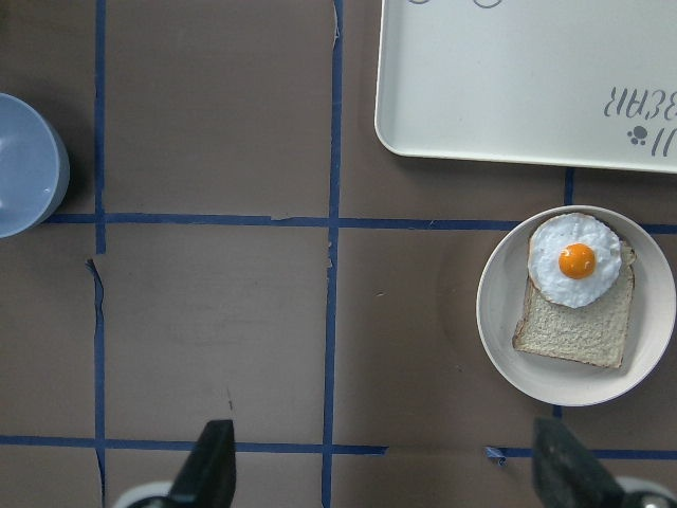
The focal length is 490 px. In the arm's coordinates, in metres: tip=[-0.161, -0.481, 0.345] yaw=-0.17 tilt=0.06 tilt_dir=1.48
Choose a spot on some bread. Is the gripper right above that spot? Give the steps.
Bread: pixel (588, 333)
Spot straight below the gripper: (355, 295)
Error right in the picture ≈ 0.234 m
Error up in the picture ≈ -0.039 m
Picture right, in the arm's axes = (cos(yaw), sin(yaw)) = (cos(-0.17), sin(-0.17)) = (0.986, -0.169)
Picture up, in the arm's axes = (-sin(yaw), cos(yaw)) = (0.169, 0.986)
Move = error right · picture right + error up · picture up = 0.234 · (0.986, -0.169) + (-0.039) · (0.169, 0.986) = (0.224, -0.078) m
Target = tip + move = (-0.161, -0.481) + (0.224, -0.078) = (0.063, -0.559) m
Length of the move = √(0.224² + (-0.078)²) = 0.237 m
Lined up (within 0.02 m)? 0.237 ≥ 0.02, so no
